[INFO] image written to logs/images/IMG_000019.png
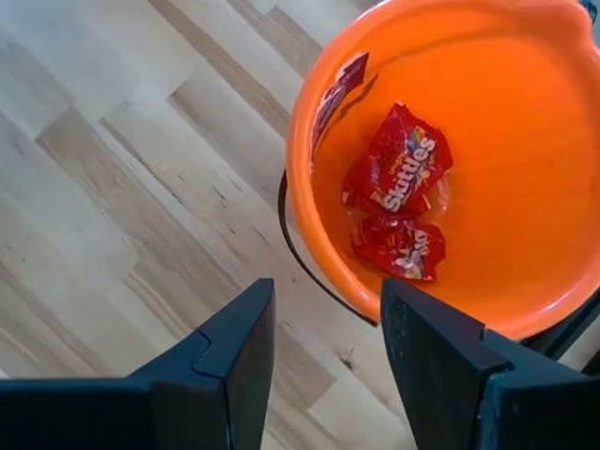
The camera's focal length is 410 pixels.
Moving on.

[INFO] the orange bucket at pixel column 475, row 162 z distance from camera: 28.8 cm
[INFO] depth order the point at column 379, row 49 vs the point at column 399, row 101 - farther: the point at column 399, row 101
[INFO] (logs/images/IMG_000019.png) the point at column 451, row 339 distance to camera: 7.1 cm
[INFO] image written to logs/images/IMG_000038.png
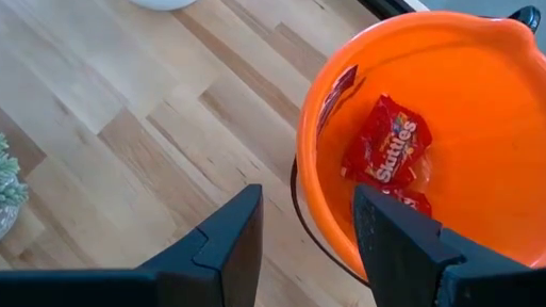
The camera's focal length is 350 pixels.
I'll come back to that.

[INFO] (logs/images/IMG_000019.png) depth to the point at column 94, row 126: 29.9 cm
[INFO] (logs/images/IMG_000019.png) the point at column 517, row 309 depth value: 19.4 cm
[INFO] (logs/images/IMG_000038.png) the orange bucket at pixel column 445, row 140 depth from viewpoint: 29.7 cm
